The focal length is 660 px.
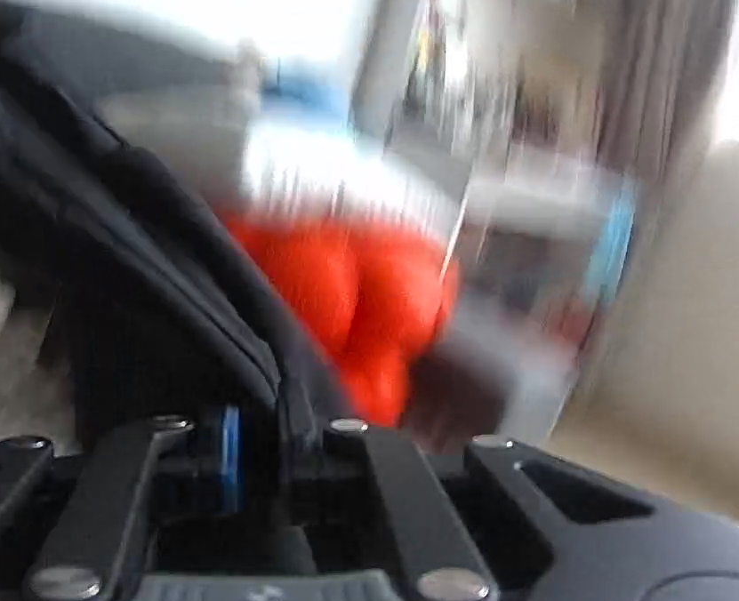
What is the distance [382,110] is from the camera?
1.459 metres

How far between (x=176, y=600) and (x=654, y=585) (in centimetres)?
4.8

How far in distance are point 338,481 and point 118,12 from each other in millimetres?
1134

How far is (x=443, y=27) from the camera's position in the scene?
1471 mm

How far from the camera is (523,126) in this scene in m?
2.006

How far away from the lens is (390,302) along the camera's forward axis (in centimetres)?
68.4

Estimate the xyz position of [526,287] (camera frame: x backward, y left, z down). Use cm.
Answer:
(-207.6, -50.3, -3.4)

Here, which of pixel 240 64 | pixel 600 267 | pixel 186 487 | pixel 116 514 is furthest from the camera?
pixel 600 267

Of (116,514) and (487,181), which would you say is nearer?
(116,514)

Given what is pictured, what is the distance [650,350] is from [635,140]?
691 mm

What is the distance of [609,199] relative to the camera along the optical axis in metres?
1.731

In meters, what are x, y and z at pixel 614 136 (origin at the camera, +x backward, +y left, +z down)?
(-2.045, -0.823, -0.516)

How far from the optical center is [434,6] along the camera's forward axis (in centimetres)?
144.3

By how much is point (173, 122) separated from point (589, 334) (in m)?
1.757

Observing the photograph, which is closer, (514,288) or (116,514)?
(116,514)

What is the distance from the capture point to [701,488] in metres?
1.916

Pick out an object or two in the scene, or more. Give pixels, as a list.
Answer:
- black garment (96, 214)

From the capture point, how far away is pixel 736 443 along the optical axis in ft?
6.255
